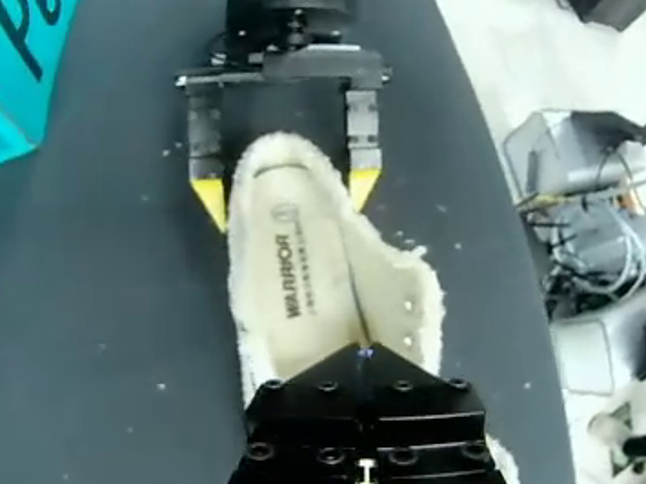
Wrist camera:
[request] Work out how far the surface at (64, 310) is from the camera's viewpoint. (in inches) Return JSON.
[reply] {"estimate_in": 9.0}
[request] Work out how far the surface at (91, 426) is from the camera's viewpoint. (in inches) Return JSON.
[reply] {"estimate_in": 8.3}
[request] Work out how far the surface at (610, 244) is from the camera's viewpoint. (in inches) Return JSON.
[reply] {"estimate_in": 30.8}
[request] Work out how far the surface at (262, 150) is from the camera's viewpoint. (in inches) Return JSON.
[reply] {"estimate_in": 8.9}
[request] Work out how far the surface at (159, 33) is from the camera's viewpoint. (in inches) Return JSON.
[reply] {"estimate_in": 11.3}
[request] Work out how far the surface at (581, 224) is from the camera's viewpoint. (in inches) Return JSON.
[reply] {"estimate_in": 34.4}
